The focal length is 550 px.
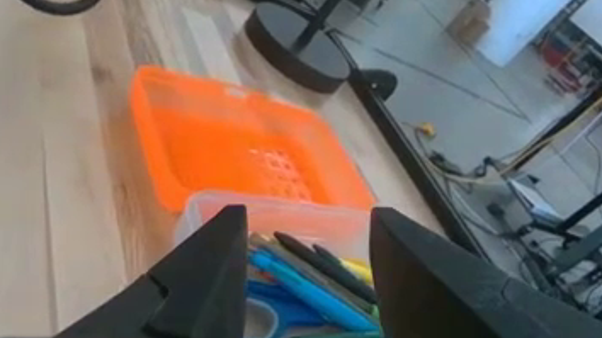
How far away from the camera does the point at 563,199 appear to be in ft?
11.58

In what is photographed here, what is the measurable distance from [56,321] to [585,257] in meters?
3.28

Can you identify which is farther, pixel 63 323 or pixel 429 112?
pixel 429 112

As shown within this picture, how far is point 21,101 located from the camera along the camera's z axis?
1.193 feet

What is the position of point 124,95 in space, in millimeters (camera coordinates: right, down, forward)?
(-145, -60, 443)

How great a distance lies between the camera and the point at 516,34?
483.0cm

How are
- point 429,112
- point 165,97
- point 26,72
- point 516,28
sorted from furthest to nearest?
point 516,28 → point 429,112 → point 165,97 → point 26,72

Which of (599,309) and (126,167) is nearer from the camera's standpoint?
(126,167)

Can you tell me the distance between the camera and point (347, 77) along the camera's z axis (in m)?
0.78

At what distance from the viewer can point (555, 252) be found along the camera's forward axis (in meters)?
3.30

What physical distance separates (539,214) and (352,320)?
3313 millimetres

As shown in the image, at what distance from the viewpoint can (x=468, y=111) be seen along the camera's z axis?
4166mm

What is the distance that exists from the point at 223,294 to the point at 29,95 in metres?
0.35

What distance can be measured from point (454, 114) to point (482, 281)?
13.285 feet

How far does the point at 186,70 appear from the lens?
532mm

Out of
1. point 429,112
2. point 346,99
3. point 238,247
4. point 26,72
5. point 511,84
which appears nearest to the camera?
point 238,247

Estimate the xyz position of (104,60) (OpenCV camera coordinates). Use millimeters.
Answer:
(-168, -93, 457)

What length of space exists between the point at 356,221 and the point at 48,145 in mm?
245

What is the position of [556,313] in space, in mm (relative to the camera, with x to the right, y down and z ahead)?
(30, 17, 69)

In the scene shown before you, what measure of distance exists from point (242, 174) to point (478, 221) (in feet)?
9.69

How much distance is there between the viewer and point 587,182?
3.44m

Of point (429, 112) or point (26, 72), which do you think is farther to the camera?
point (429, 112)

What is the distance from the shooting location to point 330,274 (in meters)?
0.42
